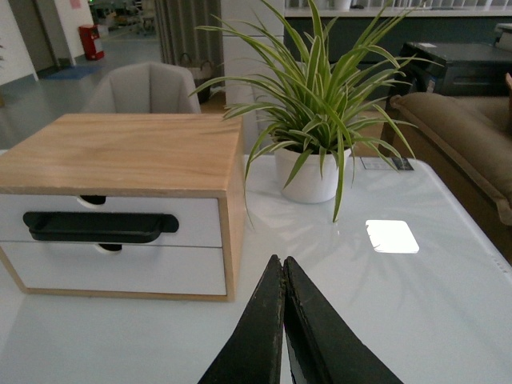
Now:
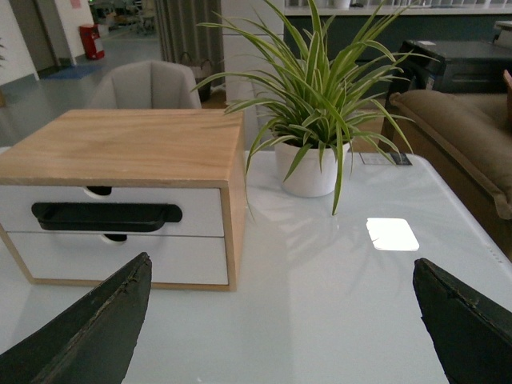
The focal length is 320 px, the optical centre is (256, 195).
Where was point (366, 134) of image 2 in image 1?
[367, 139]
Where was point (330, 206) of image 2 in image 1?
[330, 212]
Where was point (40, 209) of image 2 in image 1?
[32, 218]
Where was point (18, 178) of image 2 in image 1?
[8, 186]
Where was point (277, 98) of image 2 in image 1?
[277, 102]
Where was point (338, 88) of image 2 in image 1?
[339, 92]
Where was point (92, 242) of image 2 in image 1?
[86, 251]
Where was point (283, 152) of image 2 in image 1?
[283, 158]
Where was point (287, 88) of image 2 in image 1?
[287, 92]
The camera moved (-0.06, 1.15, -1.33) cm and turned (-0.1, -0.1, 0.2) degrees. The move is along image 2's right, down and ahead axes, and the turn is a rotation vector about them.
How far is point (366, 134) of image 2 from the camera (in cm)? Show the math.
Match in image 1: (367, 139)
Lens distortion: small
Without the rotation = (367, 139) rotated by (0.1, 0.1, -0.2) degrees = (367, 138)
Shift in y = 138 - 134 = 4 px, too small to triangulate
Depth by eye ≈ 67.2 cm
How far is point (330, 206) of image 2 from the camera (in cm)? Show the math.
Match in image 1: (330, 212)
Lens distortion: small
Without the rotation = (330, 212) rotated by (0.1, 0.1, -0.2) degrees = (331, 211)
Shift in y = 211 - 206 = 5 px, too small to triangulate
Depth by eye ≈ 71.6 cm
